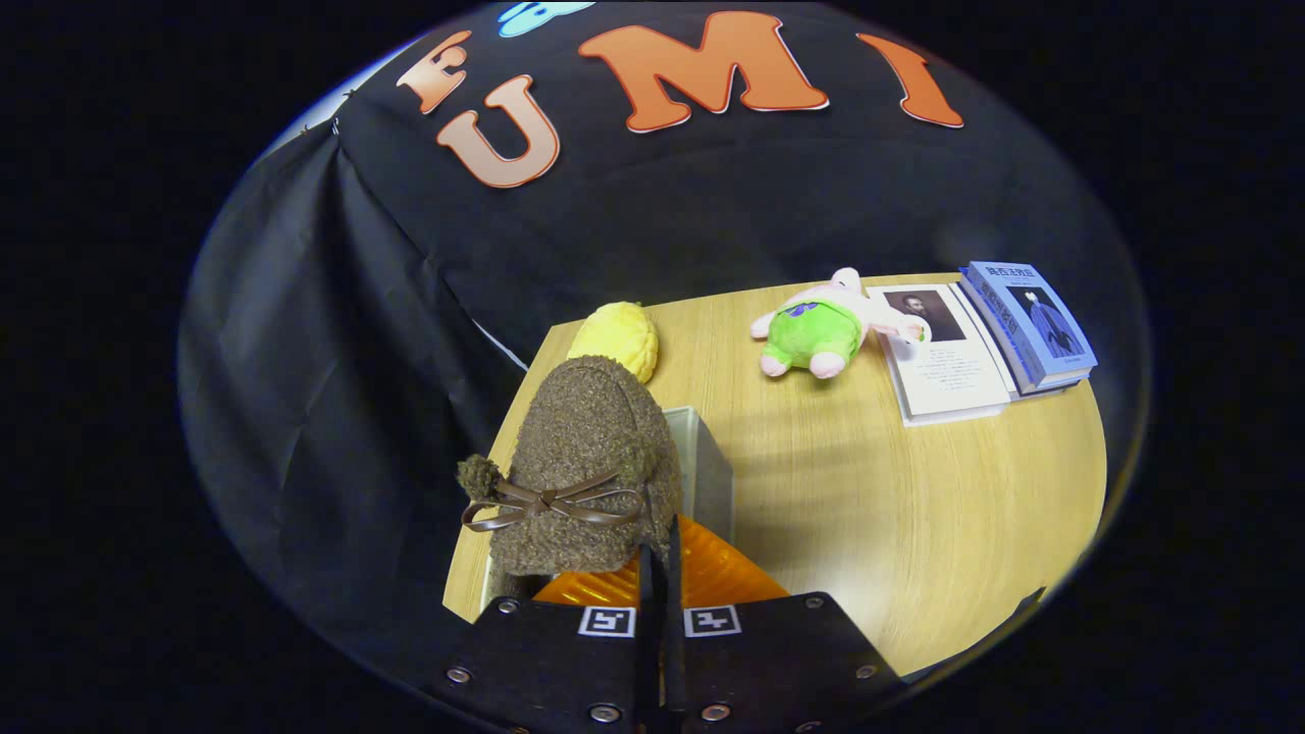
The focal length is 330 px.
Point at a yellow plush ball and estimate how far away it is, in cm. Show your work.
Location: (618, 332)
Edge pixels: (582, 324), (658, 350)
Size in the image = sqrt((658 - 582)^2 + (350 - 324)^2) = 80 px
Real size ≈ 13.0 cm
Depth = focal length * real size / size in the image = 330 * 13.0 / 80 = 53.6 cm
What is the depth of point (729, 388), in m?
0.487
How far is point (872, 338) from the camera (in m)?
0.434
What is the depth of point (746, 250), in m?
0.624
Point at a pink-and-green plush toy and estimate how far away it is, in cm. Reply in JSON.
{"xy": [813, 329], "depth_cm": 37.0}
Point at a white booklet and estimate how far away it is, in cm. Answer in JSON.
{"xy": [949, 383], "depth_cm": 31.1}
